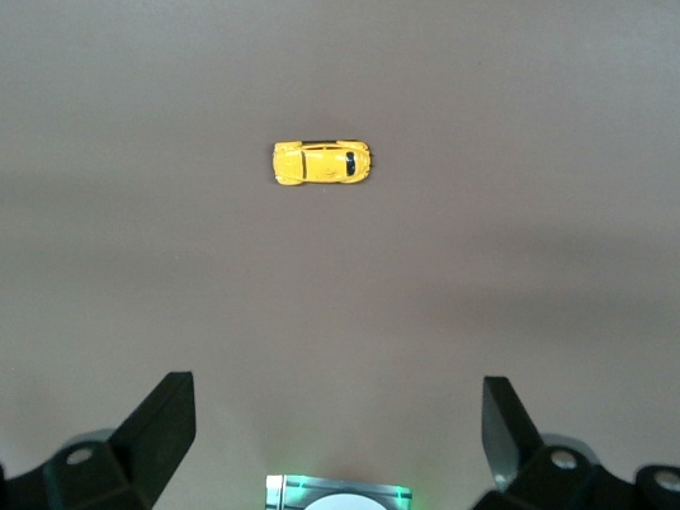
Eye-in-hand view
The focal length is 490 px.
The yellow beetle car: how long (inches)? No need to be exact. Just the number.
4
Does a 0.87 in opening suffice to grasp the yellow beetle car across its width? Write 1 for yes and 0 for no.
0
Along the viewing direction, how far away is the yellow beetle car (inches)? No need to be exact. Just the number.
20
